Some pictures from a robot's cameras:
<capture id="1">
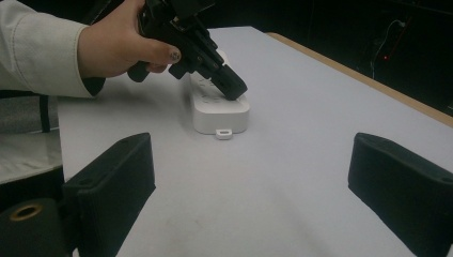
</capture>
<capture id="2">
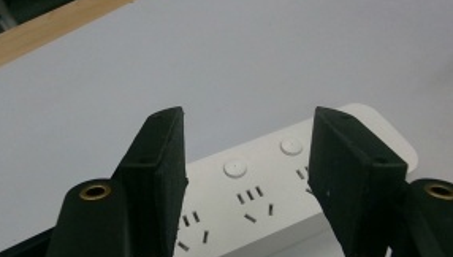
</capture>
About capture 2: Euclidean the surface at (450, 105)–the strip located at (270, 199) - 19.8 cm
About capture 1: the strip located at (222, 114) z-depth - 26.4 cm
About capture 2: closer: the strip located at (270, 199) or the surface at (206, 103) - the strip located at (270, 199)
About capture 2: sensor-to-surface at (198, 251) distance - 19.3 cm
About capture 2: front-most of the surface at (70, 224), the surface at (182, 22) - the surface at (70, 224)
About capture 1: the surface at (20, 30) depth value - 25.2 cm
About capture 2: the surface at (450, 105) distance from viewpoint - 29.8 cm
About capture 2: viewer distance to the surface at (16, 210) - 24.8 cm
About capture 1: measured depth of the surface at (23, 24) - 25.4 cm
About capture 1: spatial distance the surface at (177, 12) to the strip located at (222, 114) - 11.3 cm
